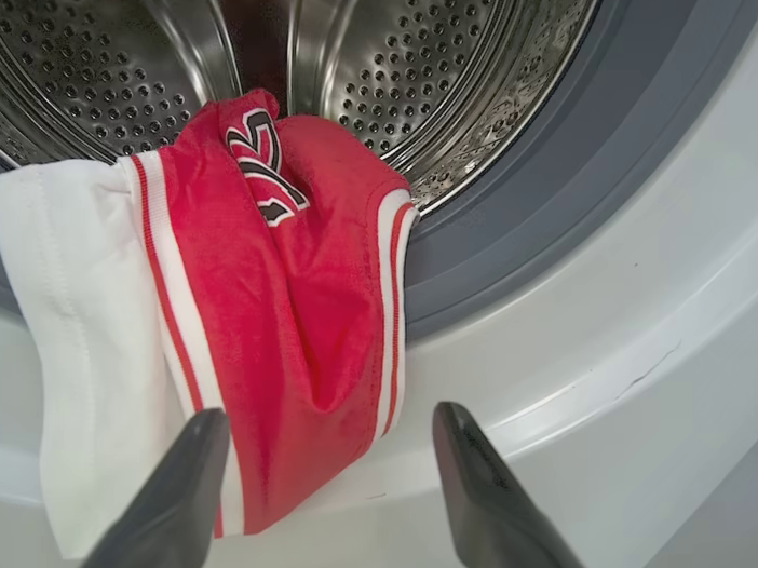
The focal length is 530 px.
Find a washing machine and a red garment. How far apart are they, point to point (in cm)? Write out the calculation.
Washing machine: pixel (685, 131), depth ≈ 19.3 cm
Red garment: pixel (276, 208), depth ≈ 19.5 cm
Gap in the image plane ≈ 15.4 cm
Depth gap = 19.5 - 19.3 = 0.2 cm
Total distance = √(gap in the image plane² + depth gap²) = √(15.4² + 0.2²) = 15.4 cm
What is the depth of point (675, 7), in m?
0.176
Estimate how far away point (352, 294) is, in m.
0.180
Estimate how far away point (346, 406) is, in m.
0.183
